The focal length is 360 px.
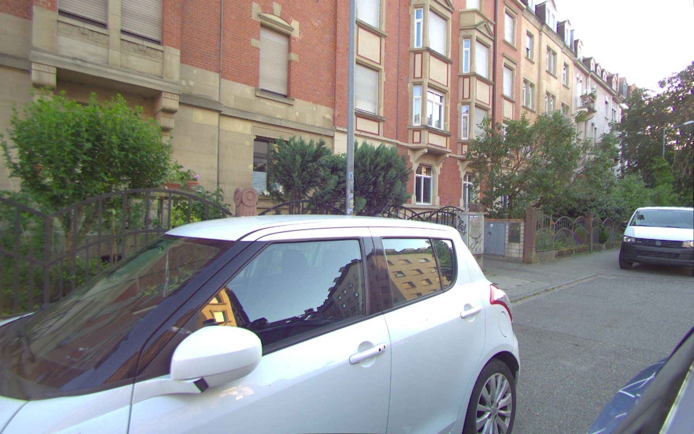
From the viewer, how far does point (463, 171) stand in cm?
1996

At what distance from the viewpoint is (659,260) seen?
1032 centimetres

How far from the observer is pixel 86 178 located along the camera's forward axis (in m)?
3.98

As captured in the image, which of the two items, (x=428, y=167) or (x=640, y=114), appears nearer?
(x=428, y=167)

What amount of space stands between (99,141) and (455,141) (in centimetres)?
1794

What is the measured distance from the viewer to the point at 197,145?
10202 mm

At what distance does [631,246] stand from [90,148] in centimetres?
1348

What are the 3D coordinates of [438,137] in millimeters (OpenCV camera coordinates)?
(4640, -3495, 17346)

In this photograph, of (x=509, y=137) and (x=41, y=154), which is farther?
(x=509, y=137)

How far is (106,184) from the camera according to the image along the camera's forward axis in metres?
4.27

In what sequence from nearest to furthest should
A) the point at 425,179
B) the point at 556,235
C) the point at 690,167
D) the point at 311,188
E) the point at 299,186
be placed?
the point at 299,186, the point at 311,188, the point at 556,235, the point at 425,179, the point at 690,167

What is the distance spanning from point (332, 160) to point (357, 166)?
60 centimetres

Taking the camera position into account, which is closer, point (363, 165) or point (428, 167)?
point (363, 165)

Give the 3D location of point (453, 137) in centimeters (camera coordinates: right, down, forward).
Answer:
(594, -389, 1926)

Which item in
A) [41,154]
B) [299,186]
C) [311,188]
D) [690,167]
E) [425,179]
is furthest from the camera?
[690,167]

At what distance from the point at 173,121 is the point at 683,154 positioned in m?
37.7

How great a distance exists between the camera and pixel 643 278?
9238 millimetres

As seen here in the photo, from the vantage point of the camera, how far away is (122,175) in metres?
4.35

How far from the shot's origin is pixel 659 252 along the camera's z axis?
10256mm

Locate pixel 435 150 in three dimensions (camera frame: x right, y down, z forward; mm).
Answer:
(4609, -2963, 17687)

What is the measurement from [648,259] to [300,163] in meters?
10.8

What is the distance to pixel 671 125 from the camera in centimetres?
2965

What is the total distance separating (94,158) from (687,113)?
38.9 meters
